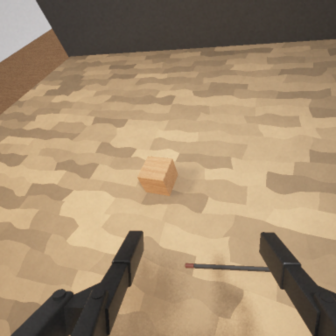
In camera coordinates, the pencil seen at [227, 267] has a depth of 33.3 cm.
In camera coordinates, the cube seen at [159, 175] has a depth of 42.1 cm.
In camera coordinates, point [253, 153] has a depth of 46.8 cm.
In camera coordinates, point [273, 262] has a depth of 11.3 cm.
In camera coordinates, point [83, 221] has a depth of 46.7 cm.
In camera coordinates, point [241, 202] has a depth of 40.3 cm.
As the crow flies, point [83, 221] to the pencil seen at [227, 267] is 30.4 cm.
